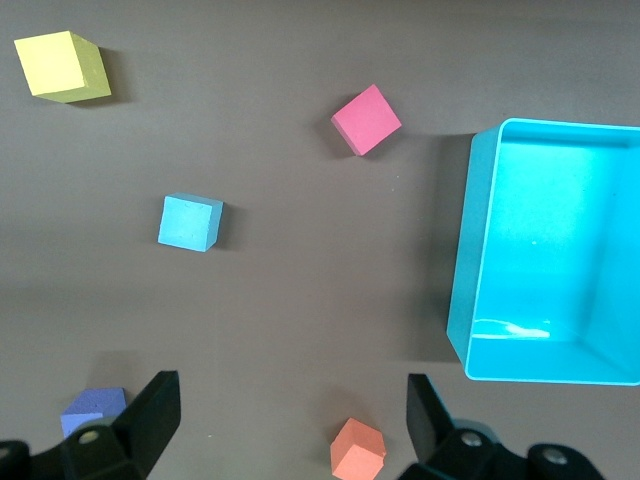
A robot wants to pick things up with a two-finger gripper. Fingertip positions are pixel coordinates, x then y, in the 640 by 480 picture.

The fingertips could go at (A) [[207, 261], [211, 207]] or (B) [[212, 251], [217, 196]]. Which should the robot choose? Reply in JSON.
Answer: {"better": "B", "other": "finger_hits_object"}

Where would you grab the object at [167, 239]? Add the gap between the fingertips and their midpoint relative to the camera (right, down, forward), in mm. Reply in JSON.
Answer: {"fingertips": [[191, 251], [201, 189]], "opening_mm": 84, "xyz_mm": [-165, -26, 505]}

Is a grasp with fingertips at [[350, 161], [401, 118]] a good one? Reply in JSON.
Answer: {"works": true}

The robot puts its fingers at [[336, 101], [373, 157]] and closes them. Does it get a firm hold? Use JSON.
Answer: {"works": true}

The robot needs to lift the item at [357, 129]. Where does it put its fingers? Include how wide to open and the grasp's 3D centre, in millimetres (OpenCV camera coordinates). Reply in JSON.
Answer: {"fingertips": [[338, 142], [390, 102]], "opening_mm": 80, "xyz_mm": [52, -148, 482]}

